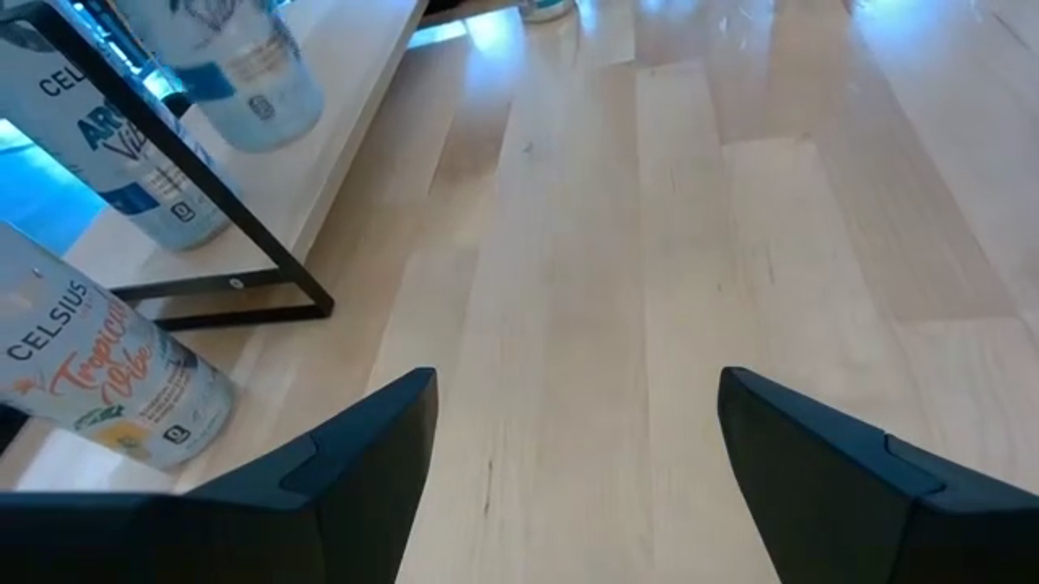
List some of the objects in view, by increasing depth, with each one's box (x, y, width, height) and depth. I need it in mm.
white beverage can: [0, 222, 234, 247], 209 mm
white beverage can: [0, 0, 229, 251], 227 mm

